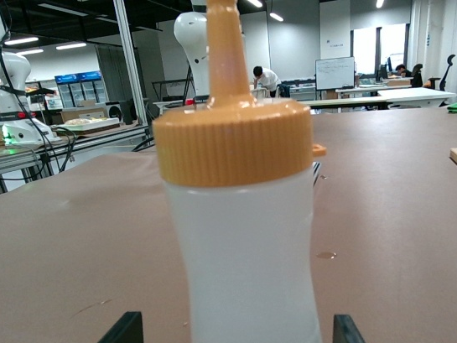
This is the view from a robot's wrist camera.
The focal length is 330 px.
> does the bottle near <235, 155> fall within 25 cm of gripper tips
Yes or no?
yes
